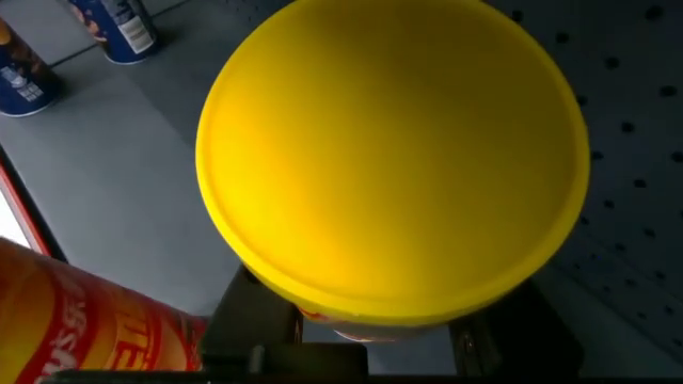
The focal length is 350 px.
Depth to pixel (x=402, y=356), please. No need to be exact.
0.25 m.
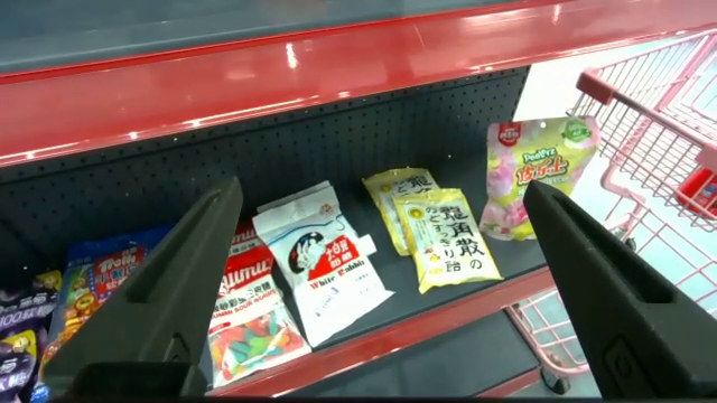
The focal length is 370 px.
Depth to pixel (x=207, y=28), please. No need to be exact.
0.21 m.
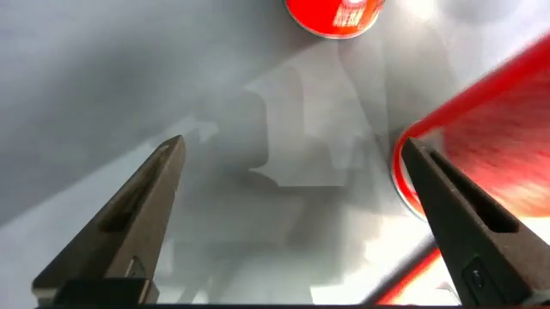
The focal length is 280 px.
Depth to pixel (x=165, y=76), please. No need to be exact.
0.18 m.
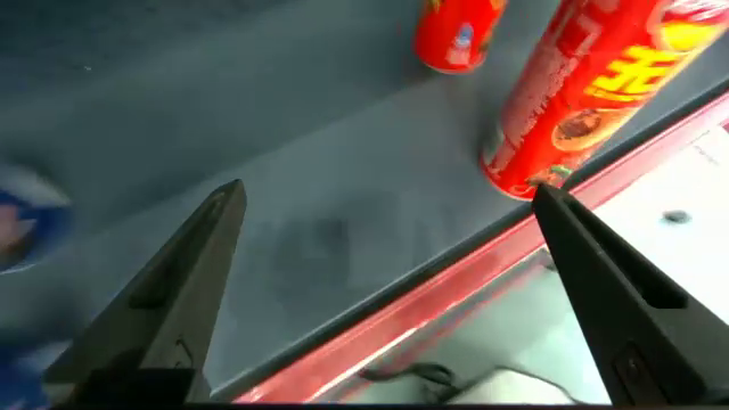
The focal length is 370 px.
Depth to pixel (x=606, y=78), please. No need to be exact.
0.17 m.
